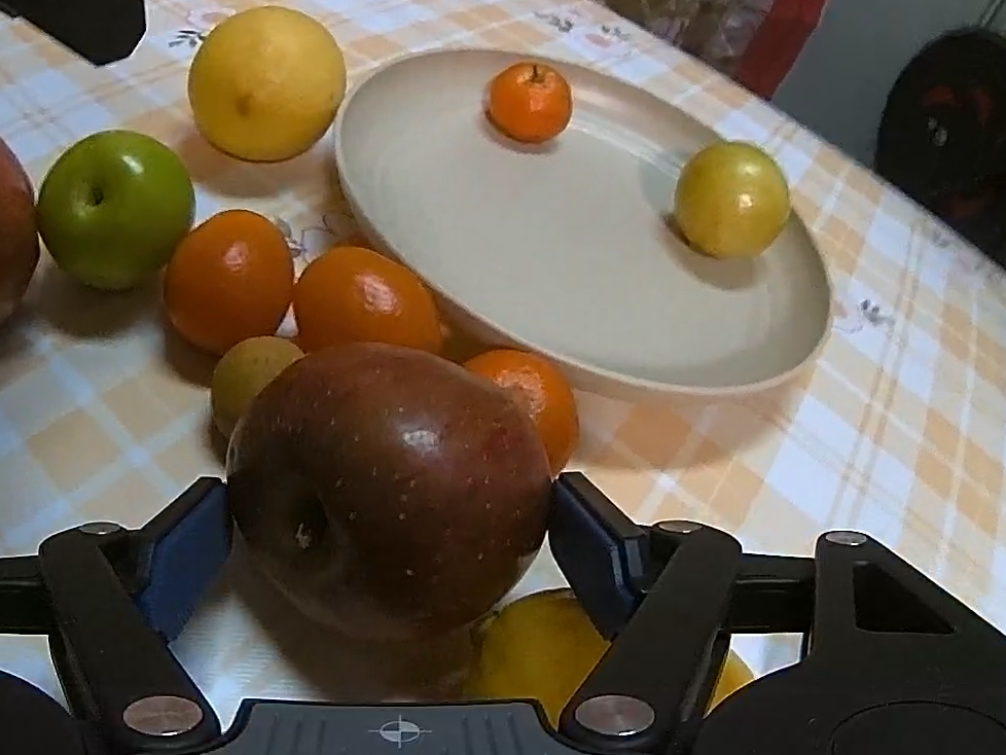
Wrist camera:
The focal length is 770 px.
Would an on-camera flash light the yellow lemon at (537, 647) more strongly than the yellow fruit at (268, 76)?
yes
If someone said the dark red apple at (388, 484) is farther from the camera than the yellow fruit at (268, 76), would they be wrong or right?
wrong
